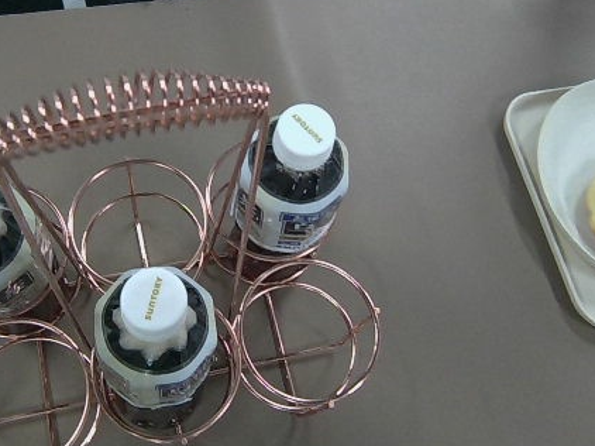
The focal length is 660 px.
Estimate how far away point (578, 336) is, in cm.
46.7
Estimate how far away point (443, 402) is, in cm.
45.5
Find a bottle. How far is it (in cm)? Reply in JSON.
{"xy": [154, 316], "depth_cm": 30.5}
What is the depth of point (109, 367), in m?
0.33
